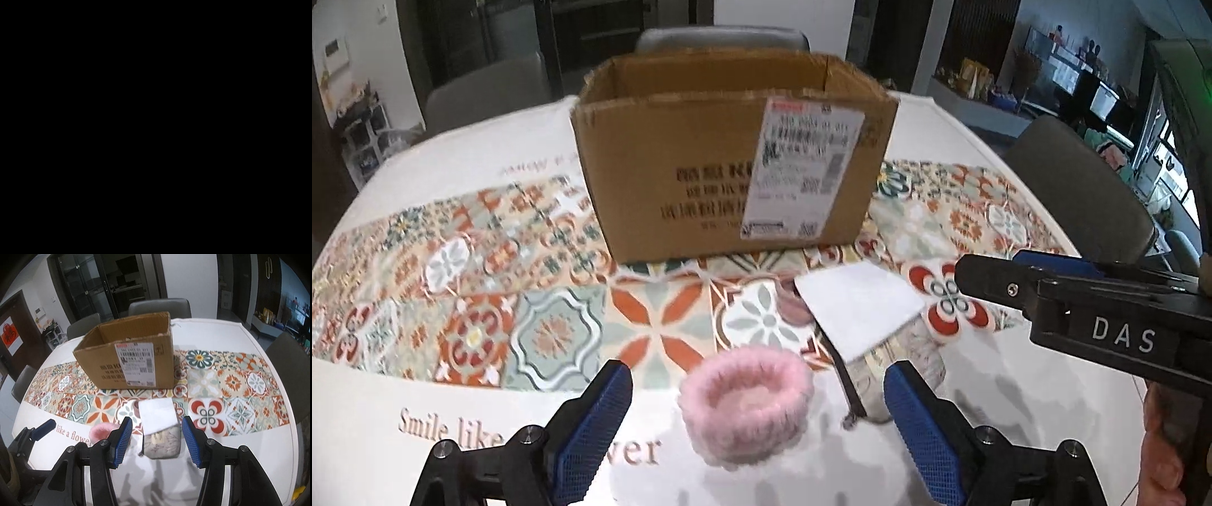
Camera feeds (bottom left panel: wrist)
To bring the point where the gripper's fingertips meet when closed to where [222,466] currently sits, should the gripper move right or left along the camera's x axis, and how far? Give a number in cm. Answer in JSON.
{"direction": "right", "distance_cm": 3.8}

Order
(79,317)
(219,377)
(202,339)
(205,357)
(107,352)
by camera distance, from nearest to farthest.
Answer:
(107,352), (219,377), (205,357), (202,339), (79,317)

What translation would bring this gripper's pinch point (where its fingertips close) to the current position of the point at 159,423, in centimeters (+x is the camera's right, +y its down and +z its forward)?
(0.5, 3.4, 9.7)

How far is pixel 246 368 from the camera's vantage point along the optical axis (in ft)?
0.997

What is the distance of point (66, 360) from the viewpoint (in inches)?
20.82

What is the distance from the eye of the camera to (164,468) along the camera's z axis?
197mm

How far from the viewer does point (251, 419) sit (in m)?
0.215

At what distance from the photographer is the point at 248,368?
0.999ft

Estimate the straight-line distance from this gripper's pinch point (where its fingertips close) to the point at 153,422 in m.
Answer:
0.110

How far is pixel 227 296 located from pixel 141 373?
11.964 ft

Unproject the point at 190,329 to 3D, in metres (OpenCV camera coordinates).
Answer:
(0.152, -0.258, 0.474)

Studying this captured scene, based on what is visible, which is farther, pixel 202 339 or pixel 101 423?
pixel 202 339

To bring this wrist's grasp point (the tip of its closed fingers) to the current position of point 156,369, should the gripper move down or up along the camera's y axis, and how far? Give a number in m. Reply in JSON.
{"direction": "up", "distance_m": 0.074}

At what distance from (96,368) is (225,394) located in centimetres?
32.6

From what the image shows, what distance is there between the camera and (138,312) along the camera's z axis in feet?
1.962

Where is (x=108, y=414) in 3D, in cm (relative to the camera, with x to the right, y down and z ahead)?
(-12.8, 6.9, 29.0)

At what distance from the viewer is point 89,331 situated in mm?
283

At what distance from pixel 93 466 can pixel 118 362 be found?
0.214 metres

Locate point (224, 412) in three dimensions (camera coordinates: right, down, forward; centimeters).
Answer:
(15.9, 5.8, 24.4)

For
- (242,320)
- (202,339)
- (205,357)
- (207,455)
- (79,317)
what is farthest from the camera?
(242,320)

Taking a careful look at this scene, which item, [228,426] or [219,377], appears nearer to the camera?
[228,426]

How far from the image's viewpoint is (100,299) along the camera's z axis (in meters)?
2.135

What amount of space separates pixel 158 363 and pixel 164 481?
23.8cm

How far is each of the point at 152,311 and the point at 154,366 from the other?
51.7cm

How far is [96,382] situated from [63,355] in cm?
55.0

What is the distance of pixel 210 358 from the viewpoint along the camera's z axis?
0.351 meters

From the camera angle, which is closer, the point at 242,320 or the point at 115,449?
the point at 115,449
